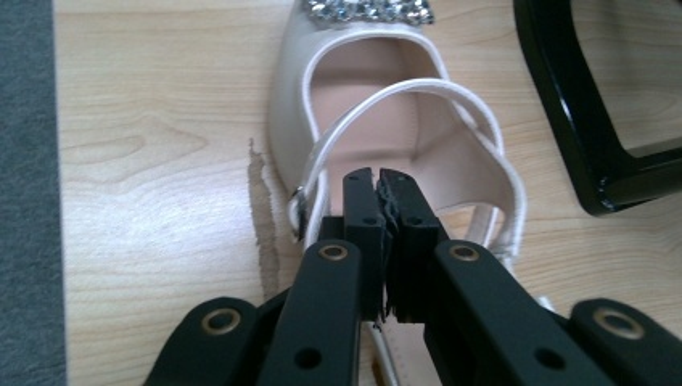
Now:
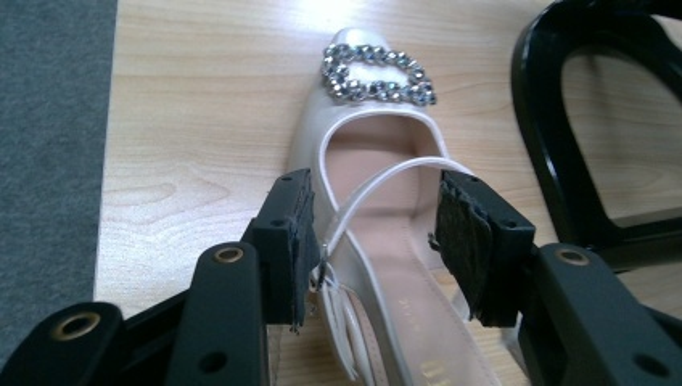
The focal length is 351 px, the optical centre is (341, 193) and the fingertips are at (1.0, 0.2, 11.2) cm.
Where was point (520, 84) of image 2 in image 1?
[525, 4]
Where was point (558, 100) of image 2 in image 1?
[569, 23]
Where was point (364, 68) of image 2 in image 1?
out of view
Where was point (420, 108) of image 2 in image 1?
[416, 28]
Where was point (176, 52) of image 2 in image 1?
out of view
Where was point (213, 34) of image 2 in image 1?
out of view
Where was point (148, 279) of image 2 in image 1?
[124, 242]
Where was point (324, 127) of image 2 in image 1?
[306, 57]
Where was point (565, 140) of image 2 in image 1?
[575, 68]
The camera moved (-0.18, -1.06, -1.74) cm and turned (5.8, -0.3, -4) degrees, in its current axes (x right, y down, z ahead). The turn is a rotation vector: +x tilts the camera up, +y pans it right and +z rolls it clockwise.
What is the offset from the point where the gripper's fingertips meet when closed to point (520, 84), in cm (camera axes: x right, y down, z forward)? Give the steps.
In image 1: (525, 4)
Lens distortion: small
Corrected for the turn = (525, 4) rotated by (-5.8, 0.3, 4) degrees = (530, 60)
Shift in y = 60 - 84 = -24 px
Pixels from centre = 60 - 193 = -133 px
Depth = (focal length × move down - pixels from centre × move ahead) / shift = (351 × (-1.06) - (-133) × (-1.74)) / (-24) = (-372.06 - 231.42) / (-24) = -603.48 / (-24) = 25.1 cm
Right of the camera ≈ 13.0 cm
Down from the camera ≈ -7.9 cm
Offset = (right, down, depth) - fingertips = (13.0, -7.9, 25.1) - (1.0, 0.2, 11.2) = (12.0, -8.1, 13.9) cm
Between the fingers? no
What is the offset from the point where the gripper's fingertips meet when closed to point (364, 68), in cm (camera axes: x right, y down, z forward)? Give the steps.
In image 1: out of view, so can't triangulate
Estimated depth ≈ 17.6 cm
Right of the camera = (x - centre x) × depth / focal length = (364 - 341) × 17.6 / 351 = 1.2 cm
Down from the camera = (y - centre y) × depth / focal length = (68 - 193) × 17.6 / 351 = -6.3 cm
Offset = (right, down, depth) - fingertips = (1.2, -6.3, 17.6) - (1.0, 0.2, 11.2) = (0.2, -6.5, 6.4) cm
Between the fingers? no
